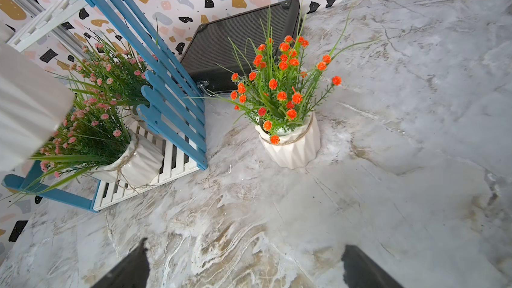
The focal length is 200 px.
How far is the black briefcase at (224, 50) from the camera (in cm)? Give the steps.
Real size: about 27.1 cm
Opposite edges: (192, 78), (283, 1)
Apparent size = sqrt((283 - 192)^2 + (78 - 1)^2) = 119 px
Distance = focal length * real size / apparent size = 200 * 27.1 / 119 = 45.5 cm
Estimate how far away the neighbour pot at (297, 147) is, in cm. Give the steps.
Real size: about 8.1 cm
Opposite edges: (265, 149), (319, 136)
Apparent size = sqrt((319 - 265)^2 + (149 - 136)^2) = 56 px
Distance = focal length * real size / apparent size = 200 * 8.1 / 56 = 28.9 cm
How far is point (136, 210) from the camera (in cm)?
42.3
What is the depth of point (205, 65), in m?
0.469
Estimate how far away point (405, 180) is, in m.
0.259
